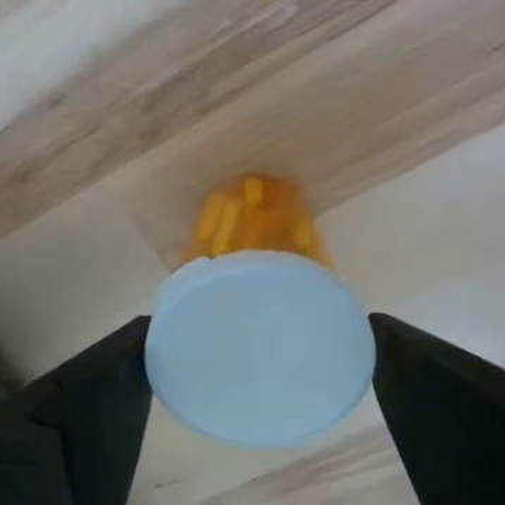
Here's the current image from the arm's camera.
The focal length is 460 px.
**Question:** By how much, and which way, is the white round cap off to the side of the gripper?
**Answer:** The lateral offset of the white round cap from the gripper fingertips is 0.2 centimetres to the left.

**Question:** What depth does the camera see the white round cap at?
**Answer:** The distance between the lens and the white round cap is 8.5 centimetres.

